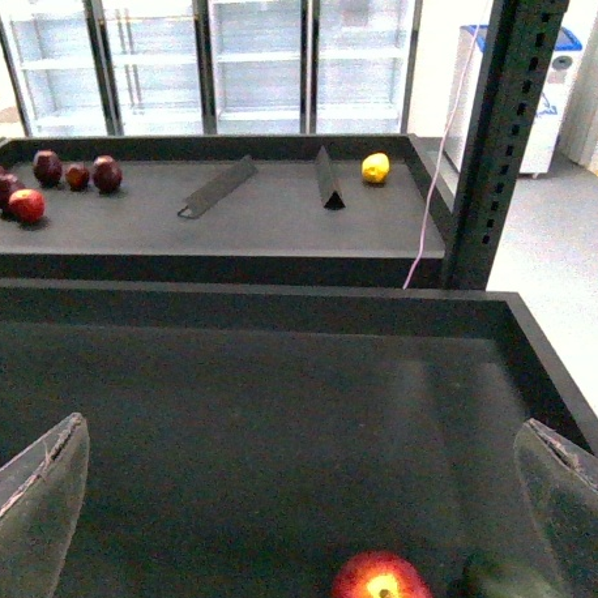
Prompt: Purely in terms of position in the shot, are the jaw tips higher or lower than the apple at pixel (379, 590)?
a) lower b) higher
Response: b

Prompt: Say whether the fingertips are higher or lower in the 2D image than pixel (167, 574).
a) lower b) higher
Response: b

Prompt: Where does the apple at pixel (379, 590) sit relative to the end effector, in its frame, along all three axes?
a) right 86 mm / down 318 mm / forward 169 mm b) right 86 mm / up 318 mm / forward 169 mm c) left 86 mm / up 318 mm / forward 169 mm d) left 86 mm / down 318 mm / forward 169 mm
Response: a

